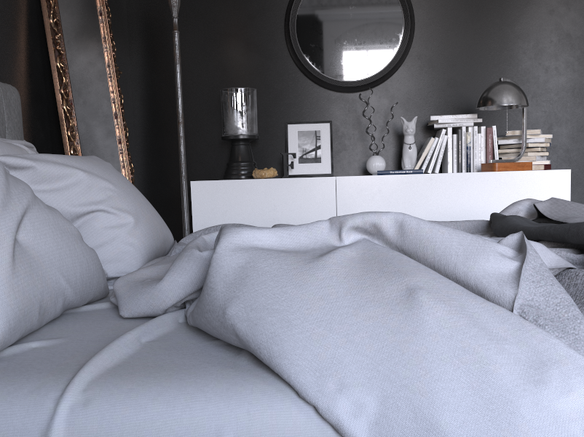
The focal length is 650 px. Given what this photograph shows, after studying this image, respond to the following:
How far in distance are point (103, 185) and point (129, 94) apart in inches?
114

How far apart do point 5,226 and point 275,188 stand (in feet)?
9.47

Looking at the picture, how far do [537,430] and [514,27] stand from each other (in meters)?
4.29

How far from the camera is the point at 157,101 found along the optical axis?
478cm

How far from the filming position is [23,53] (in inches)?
121

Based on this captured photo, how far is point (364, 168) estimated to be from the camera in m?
4.73

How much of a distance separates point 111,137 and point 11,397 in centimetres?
311

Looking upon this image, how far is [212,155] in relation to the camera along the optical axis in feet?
15.7

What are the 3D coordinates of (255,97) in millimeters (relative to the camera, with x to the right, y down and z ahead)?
(-254, -841, 4529)

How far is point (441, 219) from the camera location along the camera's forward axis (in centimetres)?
408

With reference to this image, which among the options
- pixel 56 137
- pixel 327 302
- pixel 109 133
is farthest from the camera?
pixel 109 133

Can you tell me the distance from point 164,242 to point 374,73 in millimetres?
2860

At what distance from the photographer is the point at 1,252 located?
4.01 feet

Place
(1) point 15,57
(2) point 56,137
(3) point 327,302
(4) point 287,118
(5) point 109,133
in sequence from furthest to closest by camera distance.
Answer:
1. (4) point 287,118
2. (5) point 109,133
3. (2) point 56,137
4. (1) point 15,57
5. (3) point 327,302

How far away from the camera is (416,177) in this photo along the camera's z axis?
407 centimetres

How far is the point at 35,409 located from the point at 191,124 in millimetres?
3935

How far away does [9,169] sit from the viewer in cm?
186

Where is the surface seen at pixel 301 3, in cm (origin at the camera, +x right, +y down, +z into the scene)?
(7, -152, 465)

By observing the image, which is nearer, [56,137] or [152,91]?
[56,137]

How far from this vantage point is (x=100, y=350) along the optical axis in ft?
3.67

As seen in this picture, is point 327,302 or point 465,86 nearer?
point 327,302

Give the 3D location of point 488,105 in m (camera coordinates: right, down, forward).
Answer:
(1.22, -0.70, 4.02)
